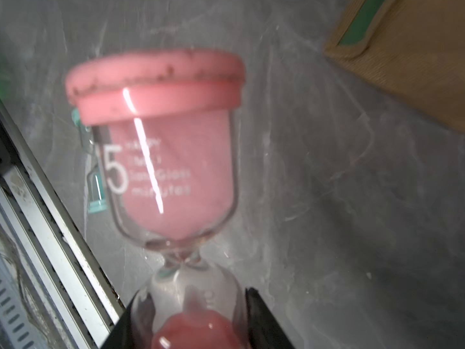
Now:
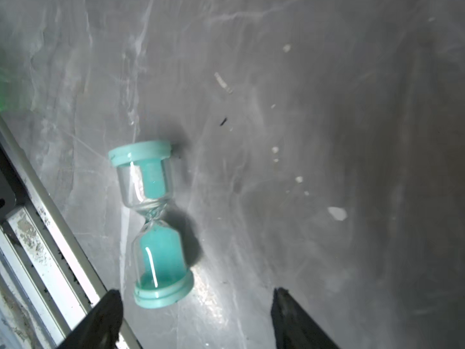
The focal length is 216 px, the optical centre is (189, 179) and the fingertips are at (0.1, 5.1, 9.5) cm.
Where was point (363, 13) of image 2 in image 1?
[237, 25]
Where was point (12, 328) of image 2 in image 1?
[2, 256]
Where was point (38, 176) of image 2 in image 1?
[26, 143]
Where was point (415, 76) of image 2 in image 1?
[271, 62]
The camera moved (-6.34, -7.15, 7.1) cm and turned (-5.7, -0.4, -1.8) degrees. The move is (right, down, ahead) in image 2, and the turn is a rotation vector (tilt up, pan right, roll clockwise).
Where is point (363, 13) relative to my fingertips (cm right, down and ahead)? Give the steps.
Same point in image 1: (237, 25)
Lens distortion: small
Without the rotation = (237, 25) rotated by (5.7, 0.4, 1.8) degrees = (248, -9)
Parallax in x = 248 - 363 = -115 px
Pixels from centre = 248 - 189 = 59 px
Depth = (focal length * move right - pixels from centre * move ahead) / parallax = (216 * (-6.34) - 59 * 7.1) / (-115) = (-1369.44 - 418.9) / (-115) = -1788.34 / (-115) = 15.6 cm
Right of the camera: about 12.6 cm
Down from the camera: about -11.2 cm
Offset = (right, down, depth) - fingertips = (12.6, -11.2, 15.6) - (0.1, 5.1, 9.5) = (12.5, -16.3, 6.1) cm
Would closing now pinch that exact spot? no
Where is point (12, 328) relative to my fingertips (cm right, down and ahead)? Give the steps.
Same point in image 1: (2, 256)
Lens distortion: small
Without the rotation = (2, 256) rotated by (5.7, 0.4, 1.8) degrees = (8, 227)
Parallax in y = 227 - 328 = -101 px
Pixels from centre = 227 - 179 = 48 px
Depth = (focal length * move down - pixels from centre * move ahead) / parallax = (216 * (-7.15) - 48 * 7.1) / (-101) = (-1544.4 - 340.8) / (-101) = -1885.2 / (-101) = 18.7 cm
Right of the camera: about -15.4 cm
Down from the camera: about 12.2 cm
Offset = (right, down, depth) - fingertips = (-15.4, 12.2, 18.7) - (0.1, 5.1, 9.5) = (-15.5, 7.1, 9.2) cm
Would closing now pinch that exact spot? no
